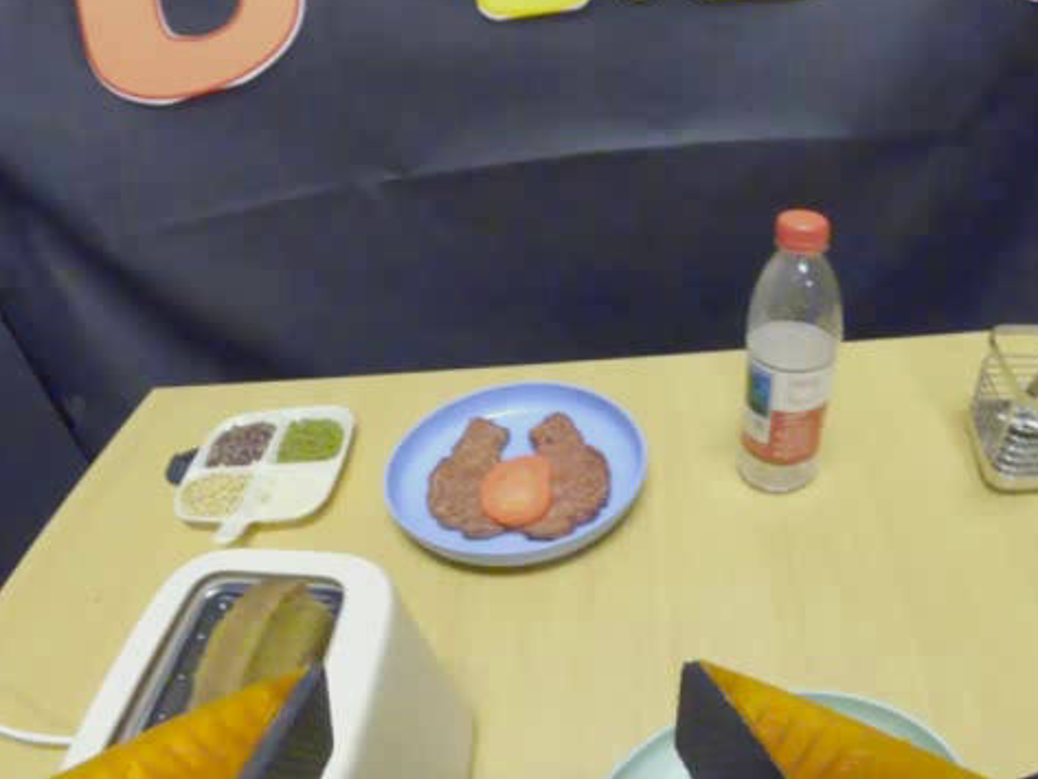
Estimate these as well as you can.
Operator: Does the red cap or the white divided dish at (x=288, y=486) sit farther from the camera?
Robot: the white divided dish
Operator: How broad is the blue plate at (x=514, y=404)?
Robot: approx. 8.1 in
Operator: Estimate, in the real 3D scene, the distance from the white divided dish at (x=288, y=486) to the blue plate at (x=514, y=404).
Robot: approx. 8.4 in
